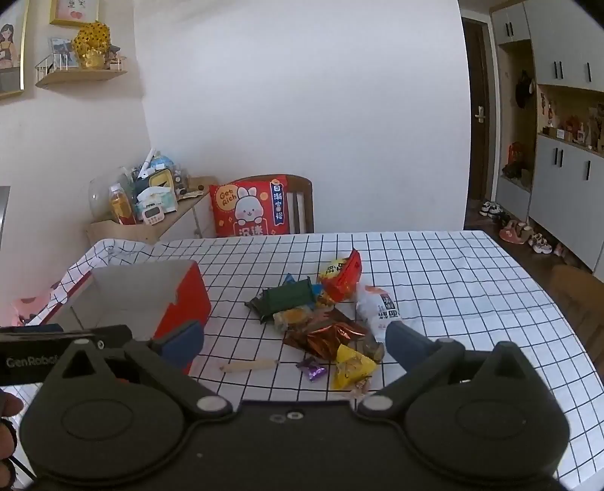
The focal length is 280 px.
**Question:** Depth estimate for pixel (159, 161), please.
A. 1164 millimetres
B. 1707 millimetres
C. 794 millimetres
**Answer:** A

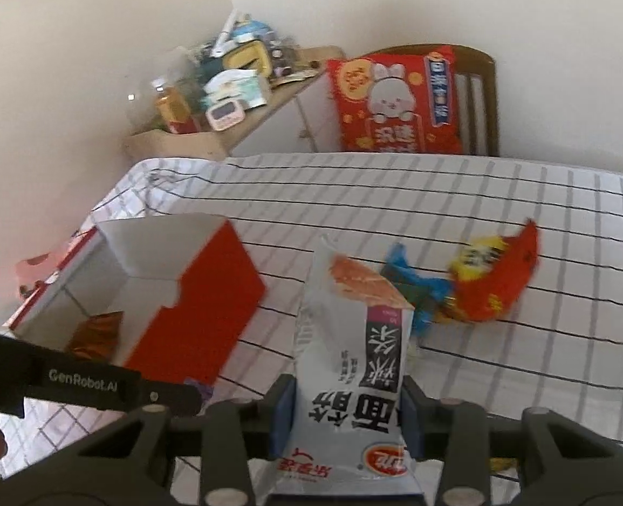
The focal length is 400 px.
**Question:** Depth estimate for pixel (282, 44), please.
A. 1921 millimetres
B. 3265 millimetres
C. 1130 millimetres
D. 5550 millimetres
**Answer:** C

